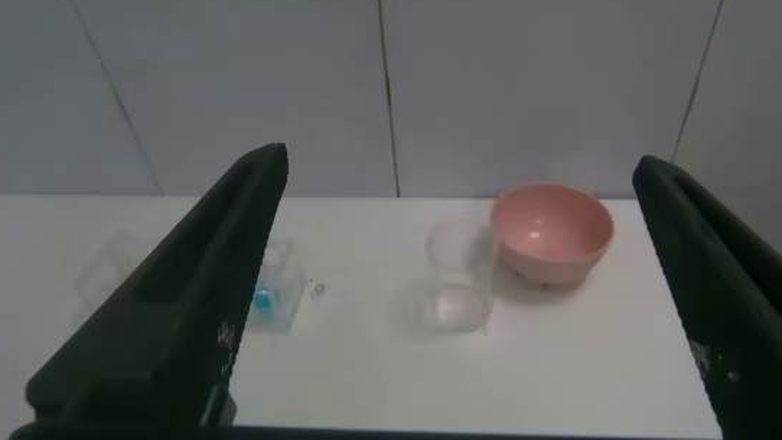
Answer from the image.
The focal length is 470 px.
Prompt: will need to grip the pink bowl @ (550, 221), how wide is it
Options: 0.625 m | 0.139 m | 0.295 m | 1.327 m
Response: 0.139 m

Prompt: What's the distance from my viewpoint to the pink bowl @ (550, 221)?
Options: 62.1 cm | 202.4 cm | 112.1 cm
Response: 62.1 cm

